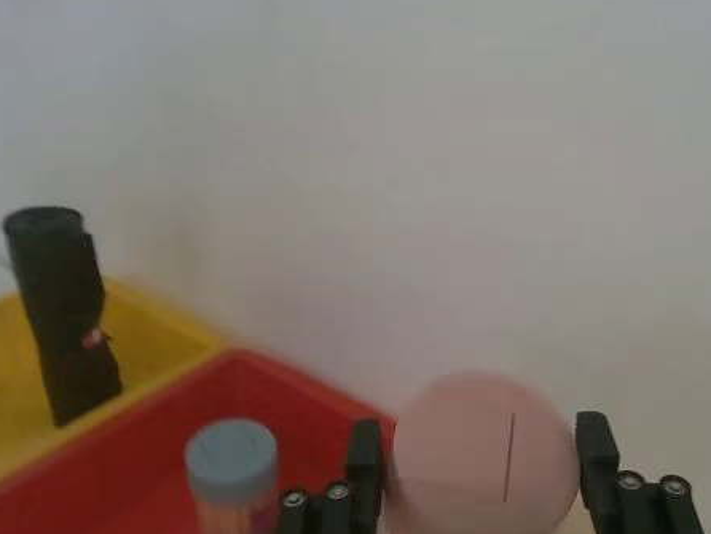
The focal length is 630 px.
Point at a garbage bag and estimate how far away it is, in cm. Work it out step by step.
Pixel: (61, 306)
Opposite edges: (27, 321), (104, 302)
Size in pixels = sqrt((104 - 27)^2 + (321 - 302)^2) = 79 px
True size: about 5.1 cm
Distance from the camera = focal length * true size / size in pixels = 630 * 5.1 / 79 = 40.7 cm
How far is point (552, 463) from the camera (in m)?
0.156
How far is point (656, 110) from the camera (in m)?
0.280
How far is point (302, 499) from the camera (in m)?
0.145
